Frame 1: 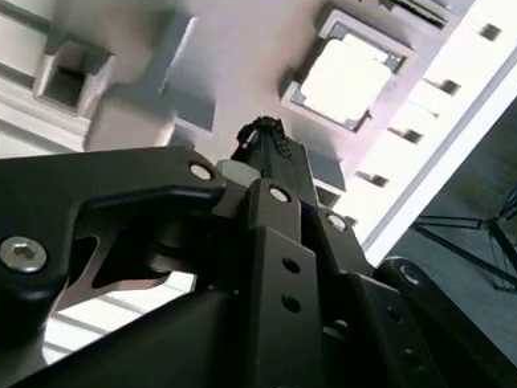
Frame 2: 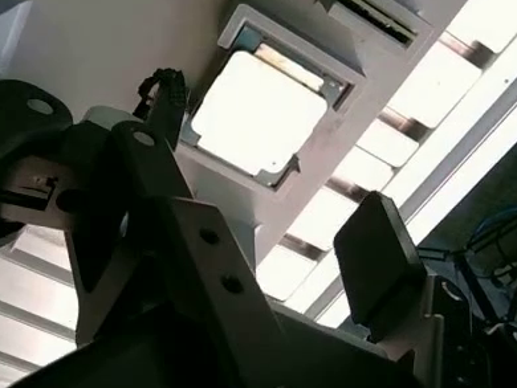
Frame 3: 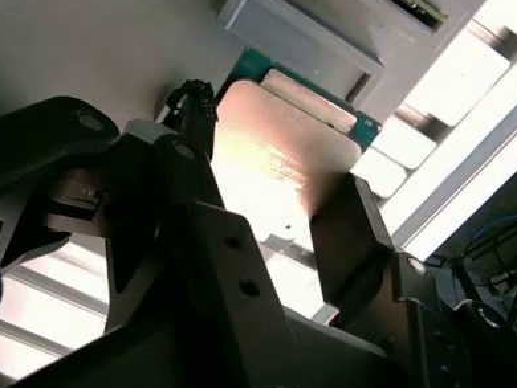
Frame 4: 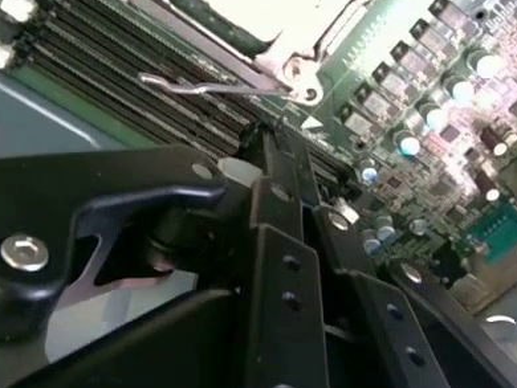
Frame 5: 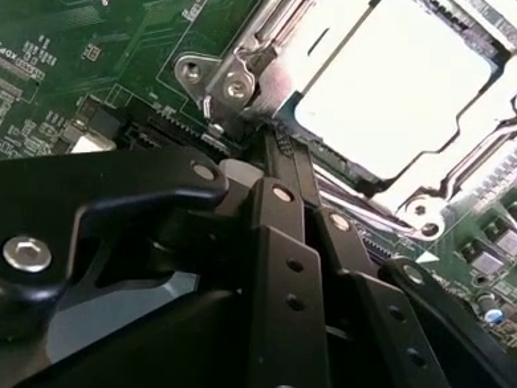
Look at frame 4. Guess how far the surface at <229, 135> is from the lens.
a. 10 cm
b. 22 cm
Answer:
b. 22 cm
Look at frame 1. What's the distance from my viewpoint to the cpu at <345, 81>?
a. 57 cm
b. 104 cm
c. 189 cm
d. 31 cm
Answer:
d. 31 cm
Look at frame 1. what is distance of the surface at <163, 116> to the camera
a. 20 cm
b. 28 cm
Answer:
a. 20 cm
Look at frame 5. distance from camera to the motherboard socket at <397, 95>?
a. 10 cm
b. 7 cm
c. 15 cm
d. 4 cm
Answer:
c. 15 cm
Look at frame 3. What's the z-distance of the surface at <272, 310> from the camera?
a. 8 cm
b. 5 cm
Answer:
a. 8 cm
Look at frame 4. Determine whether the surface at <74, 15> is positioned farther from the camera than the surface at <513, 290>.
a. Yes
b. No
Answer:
b. No
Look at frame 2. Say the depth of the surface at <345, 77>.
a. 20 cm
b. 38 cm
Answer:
a. 20 cm
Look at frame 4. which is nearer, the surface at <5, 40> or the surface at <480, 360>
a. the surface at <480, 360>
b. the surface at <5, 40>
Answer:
a. the surface at <480, 360>
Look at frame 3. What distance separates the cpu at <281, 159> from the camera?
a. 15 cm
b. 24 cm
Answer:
a. 15 cm
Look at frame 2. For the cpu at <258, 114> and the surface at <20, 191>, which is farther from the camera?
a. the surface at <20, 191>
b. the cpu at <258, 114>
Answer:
b. the cpu at <258, 114>
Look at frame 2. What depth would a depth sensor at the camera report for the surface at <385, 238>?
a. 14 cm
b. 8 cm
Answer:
a. 14 cm
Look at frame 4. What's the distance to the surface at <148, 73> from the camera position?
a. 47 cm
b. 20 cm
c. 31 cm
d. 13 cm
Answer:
b. 20 cm
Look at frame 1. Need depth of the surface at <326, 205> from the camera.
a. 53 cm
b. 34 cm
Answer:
b. 34 cm
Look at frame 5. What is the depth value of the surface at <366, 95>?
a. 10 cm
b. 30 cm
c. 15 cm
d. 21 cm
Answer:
c. 15 cm
